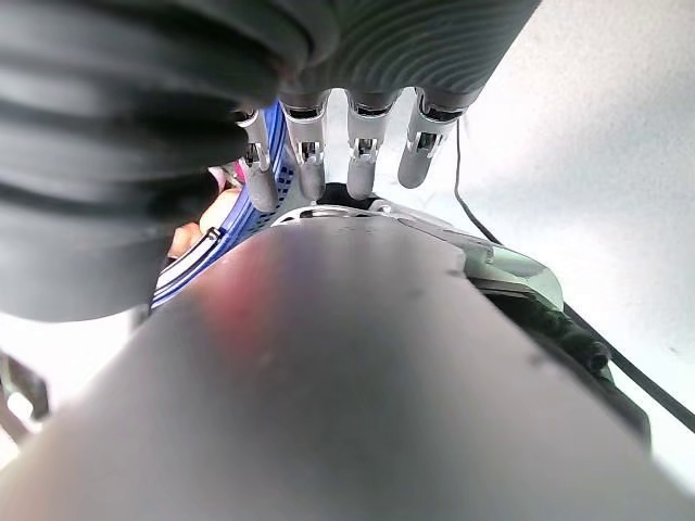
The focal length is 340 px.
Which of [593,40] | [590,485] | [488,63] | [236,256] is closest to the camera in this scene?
[590,485]

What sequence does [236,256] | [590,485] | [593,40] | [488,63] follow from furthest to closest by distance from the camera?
[593,40], [236,256], [488,63], [590,485]

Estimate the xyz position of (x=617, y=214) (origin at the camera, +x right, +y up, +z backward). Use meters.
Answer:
(0.571, 0.125, -0.679)

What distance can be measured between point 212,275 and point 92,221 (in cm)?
3.3

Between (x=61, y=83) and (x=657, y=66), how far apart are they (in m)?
0.97

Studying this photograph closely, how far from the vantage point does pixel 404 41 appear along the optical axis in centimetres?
6.8

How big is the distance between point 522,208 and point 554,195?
0.06m

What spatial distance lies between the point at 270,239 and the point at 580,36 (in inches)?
33.95

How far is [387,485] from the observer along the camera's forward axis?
36 mm

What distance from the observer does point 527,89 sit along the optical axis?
66.6 centimetres

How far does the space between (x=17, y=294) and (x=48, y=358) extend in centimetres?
3.8

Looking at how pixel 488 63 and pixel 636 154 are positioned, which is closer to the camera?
pixel 488 63

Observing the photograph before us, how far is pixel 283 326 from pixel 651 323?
2.999ft

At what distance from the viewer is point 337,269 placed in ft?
0.31

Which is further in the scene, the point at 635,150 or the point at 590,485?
the point at 635,150

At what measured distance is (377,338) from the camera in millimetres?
60

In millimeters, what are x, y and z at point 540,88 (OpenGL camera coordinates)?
(409, 365, -664)

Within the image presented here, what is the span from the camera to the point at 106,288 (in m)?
0.10

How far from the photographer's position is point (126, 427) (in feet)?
0.14

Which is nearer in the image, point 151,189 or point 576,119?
point 151,189

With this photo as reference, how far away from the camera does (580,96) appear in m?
0.66

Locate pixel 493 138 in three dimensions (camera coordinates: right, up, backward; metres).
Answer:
(0.325, 0.274, -0.679)

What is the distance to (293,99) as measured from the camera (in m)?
0.10
